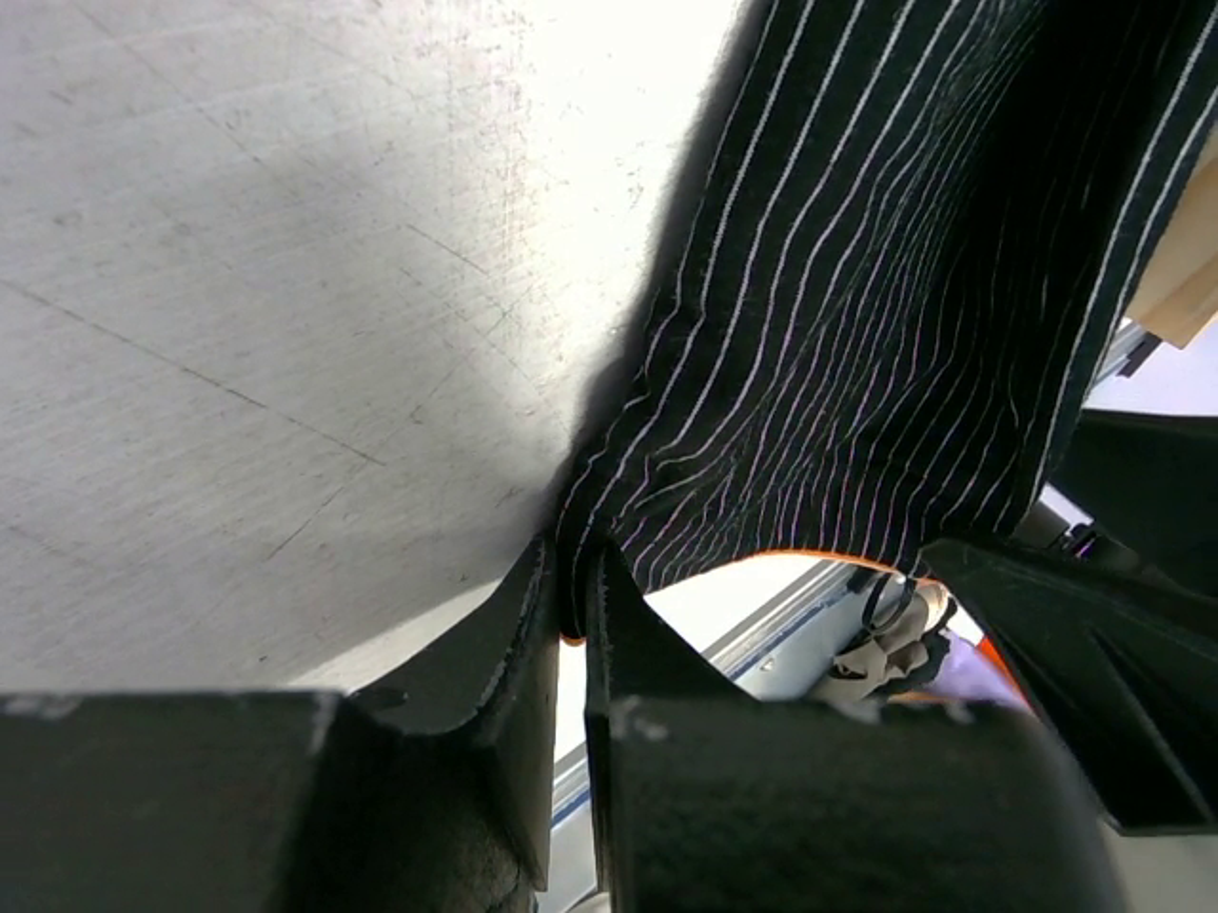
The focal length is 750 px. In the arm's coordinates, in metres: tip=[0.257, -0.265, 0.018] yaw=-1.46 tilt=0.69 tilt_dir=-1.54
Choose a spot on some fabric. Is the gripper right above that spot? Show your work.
Fabric: at (895, 286)
Spot straight below the gripper: (564, 533)
Error right in the picture ≈ 0.072 m
Error up in the picture ≈ 0.034 m
Picture right, in the arm's axes = (cos(yaw), sin(yaw)) = (cos(-1.46), sin(-1.46)) = (0.111, -0.994)
Picture up, in the arm's axes = (-sin(yaw), cos(yaw)) = (0.994, 0.111)
Move = error right · picture right + error up · picture up = 0.072 · (0.111, -0.994) + 0.034 · (0.994, 0.111) = (0.042, -0.068) m
Goal = tip + move = (0.257, -0.265) + (0.042, -0.068) = (0.299, -0.333) m
Distance to move = √(0.042² + (-0.068)²) = 0.080 m
Lined up (within 0.02 m)? 0.080 ≥ 0.02, so no
